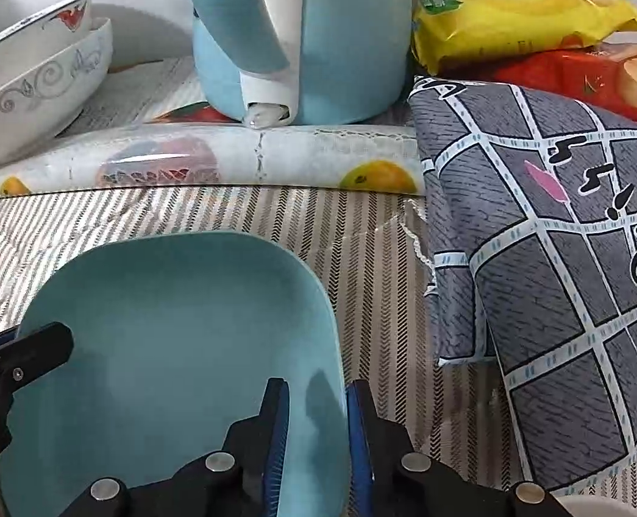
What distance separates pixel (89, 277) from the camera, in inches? Estimated at 6 in.
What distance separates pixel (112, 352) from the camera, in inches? Estimated at 6 in.
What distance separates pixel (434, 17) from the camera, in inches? Estimated at 8 in.
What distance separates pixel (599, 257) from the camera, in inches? Estimated at 5 in.
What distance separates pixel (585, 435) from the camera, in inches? Estimated at 3 in.
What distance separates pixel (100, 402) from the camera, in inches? Estimated at 5 in.
